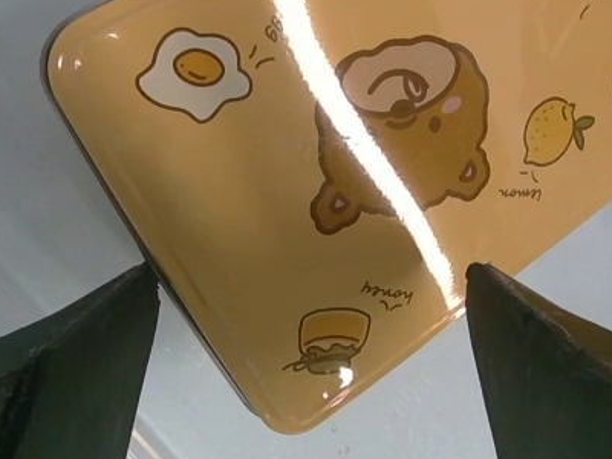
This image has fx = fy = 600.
Between point [517, 349] and point [52, 292], the nearer to the camera turns out to be point [517, 349].
The distance between the lens and point [494, 153] is 16.1 cm.
The range from the camera to point [146, 289] is 14.0 cm.
Of point [257, 299] and point [112, 456], the one with the larger depth is point [257, 299].
The actual distance between point [146, 289] and point [52, 292] is close to 4.4 cm.
